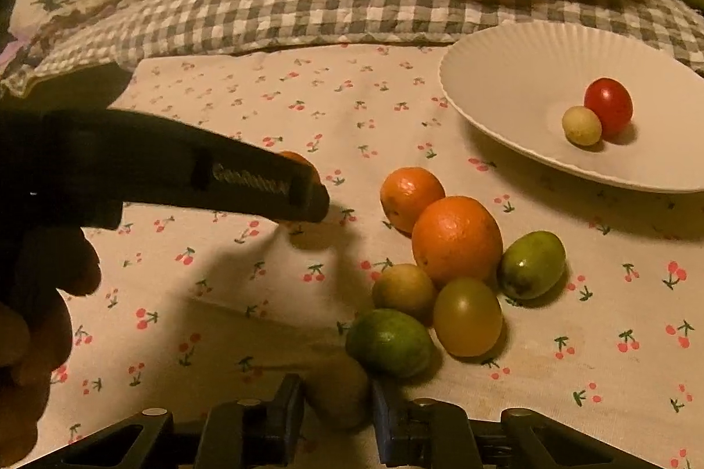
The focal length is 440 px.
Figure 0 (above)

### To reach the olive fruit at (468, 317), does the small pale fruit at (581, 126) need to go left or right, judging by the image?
Left

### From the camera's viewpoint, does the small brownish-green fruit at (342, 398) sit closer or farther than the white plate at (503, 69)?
Closer

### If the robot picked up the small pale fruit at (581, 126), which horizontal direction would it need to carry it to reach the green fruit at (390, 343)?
Left

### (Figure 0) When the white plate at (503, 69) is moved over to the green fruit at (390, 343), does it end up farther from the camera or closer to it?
Closer

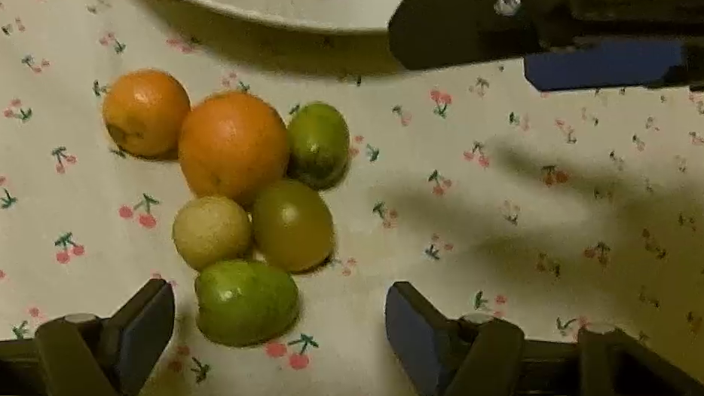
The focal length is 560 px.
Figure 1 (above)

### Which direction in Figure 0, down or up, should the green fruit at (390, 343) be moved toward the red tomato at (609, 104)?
Up

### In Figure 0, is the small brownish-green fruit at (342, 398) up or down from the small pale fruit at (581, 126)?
Down

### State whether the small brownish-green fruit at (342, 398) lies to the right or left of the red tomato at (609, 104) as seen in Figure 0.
Left

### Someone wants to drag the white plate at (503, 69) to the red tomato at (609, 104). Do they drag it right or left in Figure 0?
Right

